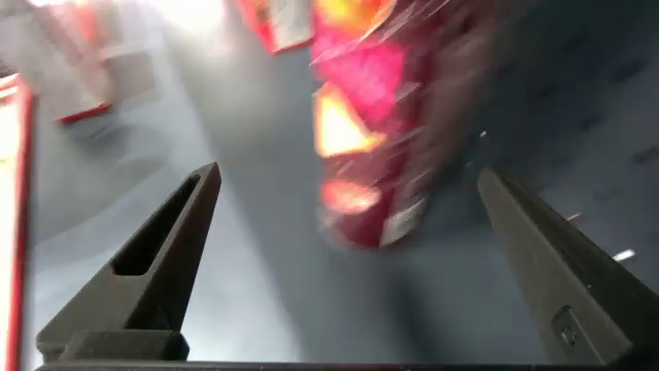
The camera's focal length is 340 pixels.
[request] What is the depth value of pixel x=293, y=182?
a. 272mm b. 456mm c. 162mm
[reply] a.
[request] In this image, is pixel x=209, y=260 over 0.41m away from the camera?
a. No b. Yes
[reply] a.
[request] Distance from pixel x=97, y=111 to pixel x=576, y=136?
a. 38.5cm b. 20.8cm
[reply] a.
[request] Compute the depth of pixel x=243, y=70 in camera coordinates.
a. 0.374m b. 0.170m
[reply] a.
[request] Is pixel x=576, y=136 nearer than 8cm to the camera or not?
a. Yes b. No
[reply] b.
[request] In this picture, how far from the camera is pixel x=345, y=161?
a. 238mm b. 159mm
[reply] b.
